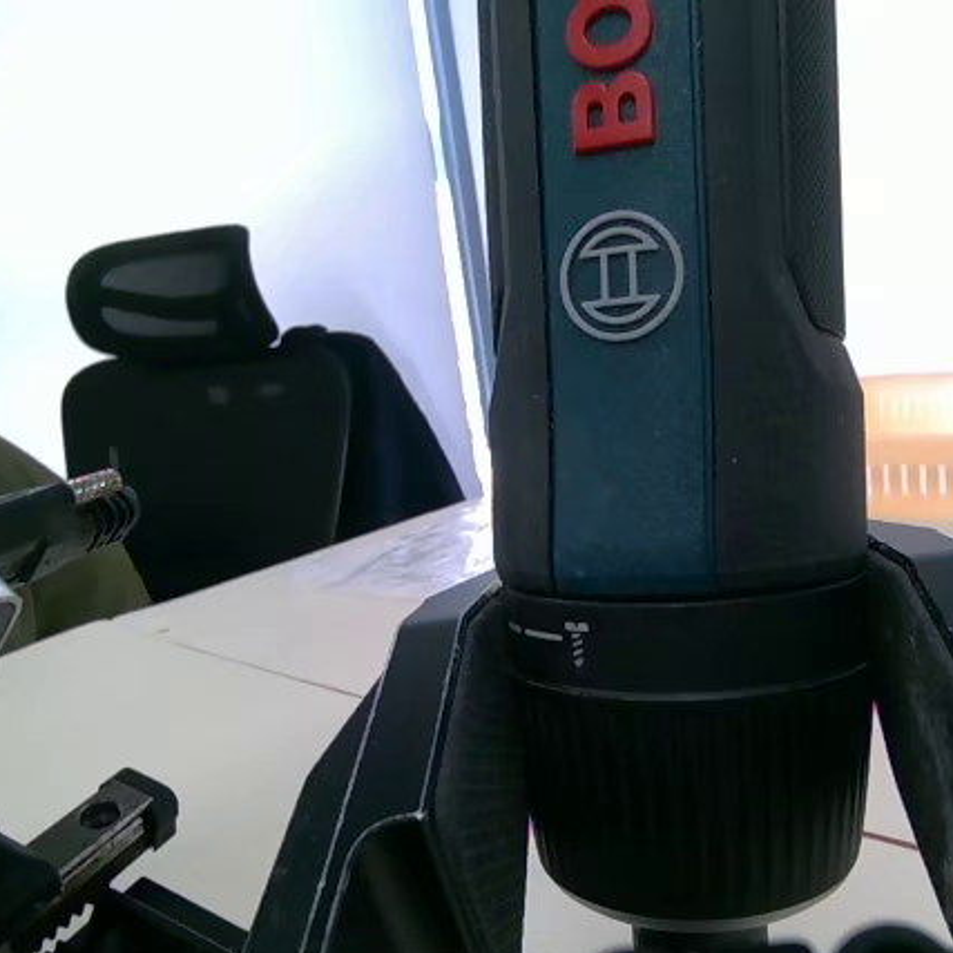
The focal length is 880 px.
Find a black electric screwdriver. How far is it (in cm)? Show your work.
Pixel: (679, 440)
Edge pixels: (497, 477), (863, 468)
Span in pixels = sqrt((863 - 497)**2 + (477 - 468)**2) = 366 px
Actual span ~ 3.5 cm
Depth = focal length * actual span / span in pixels = 880 * 3.5 / 366 = 8.4 cm
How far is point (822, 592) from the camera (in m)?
0.080
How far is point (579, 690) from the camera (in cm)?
8.1
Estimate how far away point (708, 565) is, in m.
0.078
